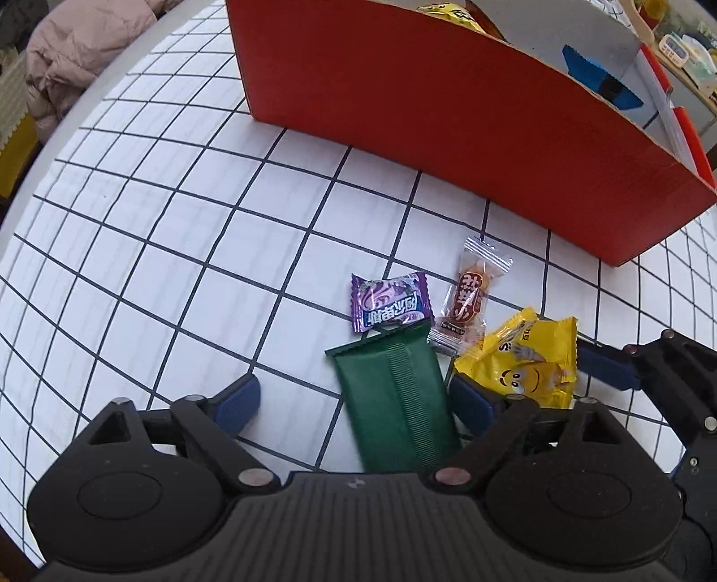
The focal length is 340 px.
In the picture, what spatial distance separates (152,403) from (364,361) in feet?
0.38

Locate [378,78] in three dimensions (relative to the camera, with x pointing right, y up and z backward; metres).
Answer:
(0.012, 0.108, -0.139)

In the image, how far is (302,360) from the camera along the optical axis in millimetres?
163

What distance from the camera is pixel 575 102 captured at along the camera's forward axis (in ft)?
0.32

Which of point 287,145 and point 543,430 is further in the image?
point 287,145

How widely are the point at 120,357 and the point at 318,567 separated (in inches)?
6.86

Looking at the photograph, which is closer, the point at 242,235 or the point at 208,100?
the point at 242,235

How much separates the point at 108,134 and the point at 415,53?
0.828 ft

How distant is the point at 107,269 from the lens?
0.17 meters

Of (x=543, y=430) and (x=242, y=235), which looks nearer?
(x=543, y=430)

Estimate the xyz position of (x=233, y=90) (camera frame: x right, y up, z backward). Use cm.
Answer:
(-9.6, 16.5, -21.5)

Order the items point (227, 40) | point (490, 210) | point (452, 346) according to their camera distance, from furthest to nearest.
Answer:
point (227, 40)
point (490, 210)
point (452, 346)

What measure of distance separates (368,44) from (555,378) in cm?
17.3

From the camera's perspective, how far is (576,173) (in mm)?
136

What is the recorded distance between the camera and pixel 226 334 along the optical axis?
164 mm

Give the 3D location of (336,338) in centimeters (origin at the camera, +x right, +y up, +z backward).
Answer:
(-0.9, -2.0, -16.7)

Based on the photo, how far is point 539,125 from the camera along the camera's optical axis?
12.2 centimetres

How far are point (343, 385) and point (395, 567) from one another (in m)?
0.12

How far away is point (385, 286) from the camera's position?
0.17 m

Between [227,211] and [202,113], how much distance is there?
0.10m

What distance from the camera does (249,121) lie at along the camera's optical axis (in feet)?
0.67

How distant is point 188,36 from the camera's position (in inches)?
9.59

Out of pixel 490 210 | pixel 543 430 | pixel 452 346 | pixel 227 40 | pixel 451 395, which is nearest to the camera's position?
pixel 543 430
